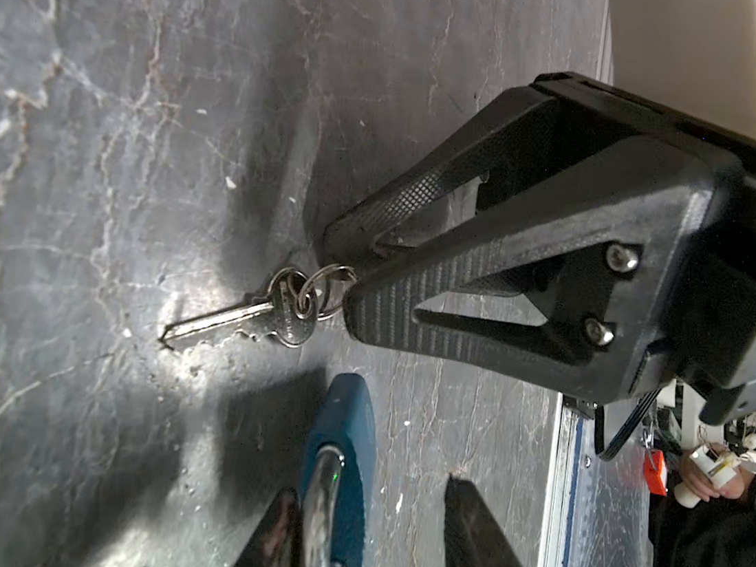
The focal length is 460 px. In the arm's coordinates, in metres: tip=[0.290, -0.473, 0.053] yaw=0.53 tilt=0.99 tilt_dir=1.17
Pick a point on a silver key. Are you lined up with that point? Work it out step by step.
Silver key: at (246, 317)
Where the gripper would land, going straight down: (331, 500)
Error right in the image ≈ -0.006 m
Error up in the image ≈ 0.037 m
Image right, in the arm's axes = (cos(yaw), sin(yaw)) = (cos(0.53), sin(0.53)) = (0.863, 0.506)
Image up, in the arm's axes = (-sin(yaw), cos(yaw)) = (-0.506, 0.863)
Move = error right * image right + error up * image up = -0.006 * (0.863, 0.506) + 0.037 * (-0.506, 0.863) = (-0.024, 0.029) m
New position = tip + move = (0.290, -0.473) + (-0.024, 0.029) = (0.266, -0.444) m
Distance to move = sqrt((-0.024)^2 + 0.029^2) = 0.038 m
Lined up (within 0.02 m)? 0.038 >= 0.02, so no
